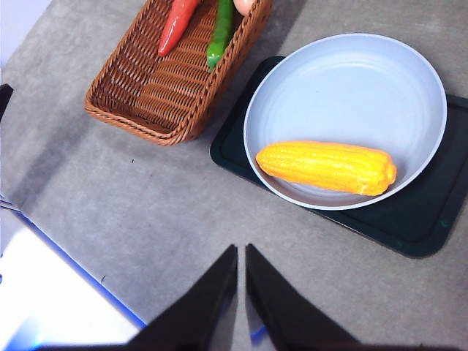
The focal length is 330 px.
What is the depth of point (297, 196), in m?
0.331
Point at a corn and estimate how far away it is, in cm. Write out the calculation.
Position in the image: (325, 167)
Opposite edges: (256, 154), (395, 176)
Span in pixels = sqrt((395 - 256)**2 + (176 - 154)**2) = 141 px
Real span ~ 13.4 cm
Distance from the camera = focal length * real span / span in pixels = 330 * 13.4 / 141 = 31.4 cm
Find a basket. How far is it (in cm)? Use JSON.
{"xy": [175, 88], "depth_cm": 46.2}
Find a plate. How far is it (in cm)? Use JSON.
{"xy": [350, 80], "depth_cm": 36.6}
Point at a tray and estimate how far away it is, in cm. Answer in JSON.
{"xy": [425, 227], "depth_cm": 29.0}
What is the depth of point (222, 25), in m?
0.435
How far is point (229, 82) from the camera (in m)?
0.423
